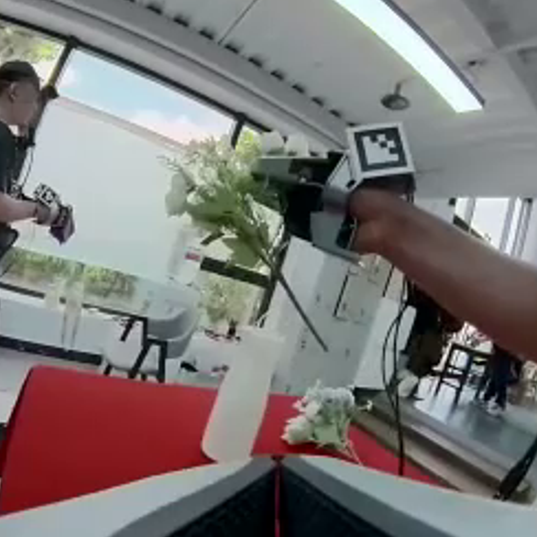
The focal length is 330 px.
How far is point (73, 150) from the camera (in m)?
2.45
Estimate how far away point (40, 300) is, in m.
2.39
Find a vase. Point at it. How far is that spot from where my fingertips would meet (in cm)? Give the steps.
Where the fingertips would meet: pixel (304, 447), depth ≈ 11.0 cm
Vase: pixel (238, 390), depth ≈ 53.9 cm
Ahead = object depth - fingertip depth = 53.9 - 11.0 = 42.9 cm
Right of the fingertips ≈ -7.9 cm
Down from the fingertips ≈ 10.7 cm
Distance = √(ahead² + right² + down²) = √(42.9² + (-7.9)² + 10.7²) = 44.9 cm
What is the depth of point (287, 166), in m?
0.38
